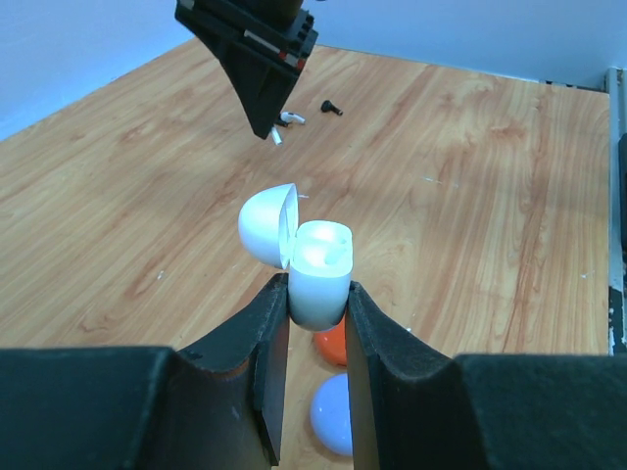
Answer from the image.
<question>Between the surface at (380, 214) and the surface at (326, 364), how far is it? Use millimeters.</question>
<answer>166 mm</answer>
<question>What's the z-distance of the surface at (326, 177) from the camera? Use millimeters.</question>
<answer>426 mm</answer>
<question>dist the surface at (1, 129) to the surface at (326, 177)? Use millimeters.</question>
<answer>464 mm</answer>
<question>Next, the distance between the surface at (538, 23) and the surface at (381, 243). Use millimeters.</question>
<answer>508 mm</answer>
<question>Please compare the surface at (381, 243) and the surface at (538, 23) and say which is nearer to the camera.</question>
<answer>The surface at (381, 243)</answer>
